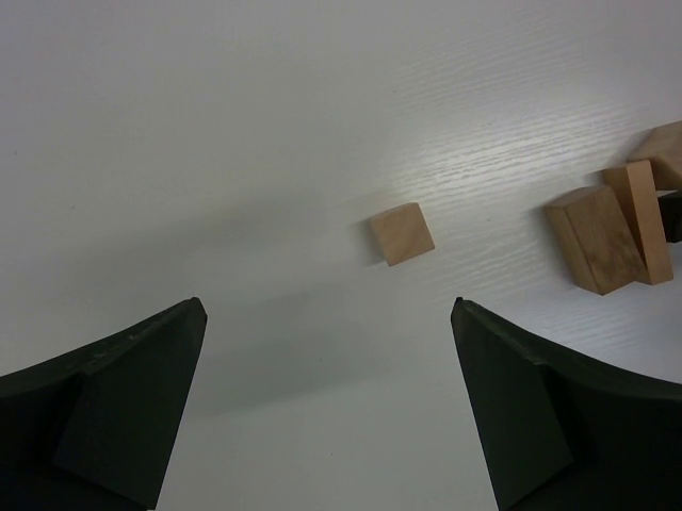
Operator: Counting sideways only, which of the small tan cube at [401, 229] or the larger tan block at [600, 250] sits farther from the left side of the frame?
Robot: the larger tan block
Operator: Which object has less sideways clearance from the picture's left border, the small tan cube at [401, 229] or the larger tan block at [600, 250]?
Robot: the small tan cube
